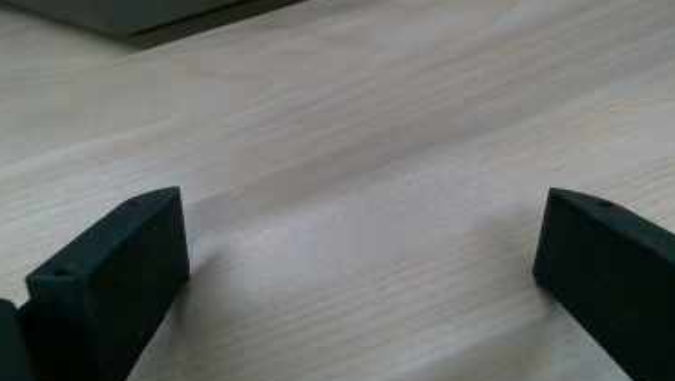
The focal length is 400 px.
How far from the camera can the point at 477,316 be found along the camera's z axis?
131mm

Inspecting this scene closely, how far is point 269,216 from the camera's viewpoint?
0.149 metres

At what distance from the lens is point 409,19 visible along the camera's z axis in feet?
0.681

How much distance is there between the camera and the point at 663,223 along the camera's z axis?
14.8 centimetres

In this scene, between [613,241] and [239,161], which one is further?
[239,161]

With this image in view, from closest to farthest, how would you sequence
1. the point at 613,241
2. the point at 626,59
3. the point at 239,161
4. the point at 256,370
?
the point at 613,241 → the point at 256,370 → the point at 239,161 → the point at 626,59

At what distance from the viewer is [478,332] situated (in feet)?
0.421

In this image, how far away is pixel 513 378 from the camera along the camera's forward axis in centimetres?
12.1

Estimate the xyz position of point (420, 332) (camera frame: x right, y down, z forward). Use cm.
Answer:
(2.7, 4.6, 12.8)

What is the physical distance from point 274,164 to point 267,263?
0.042m

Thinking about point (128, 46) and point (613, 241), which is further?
point (128, 46)

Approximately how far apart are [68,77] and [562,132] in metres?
0.229

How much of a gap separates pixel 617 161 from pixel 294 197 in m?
0.131

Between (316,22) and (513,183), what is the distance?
4.99 inches

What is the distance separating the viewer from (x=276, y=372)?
0.399ft

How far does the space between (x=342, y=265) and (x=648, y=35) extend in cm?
19.6

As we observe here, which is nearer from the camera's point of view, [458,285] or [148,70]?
[458,285]

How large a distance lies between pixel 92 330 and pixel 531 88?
18.9cm

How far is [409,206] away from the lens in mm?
152

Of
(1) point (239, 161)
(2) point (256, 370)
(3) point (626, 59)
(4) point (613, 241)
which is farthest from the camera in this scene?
(3) point (626, 59)

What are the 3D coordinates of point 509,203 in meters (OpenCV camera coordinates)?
(0.065, 0.005, 0.152)

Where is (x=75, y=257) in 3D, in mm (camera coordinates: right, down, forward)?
(-45, 12, 66)

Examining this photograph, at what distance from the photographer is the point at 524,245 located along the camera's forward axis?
0.471 feet
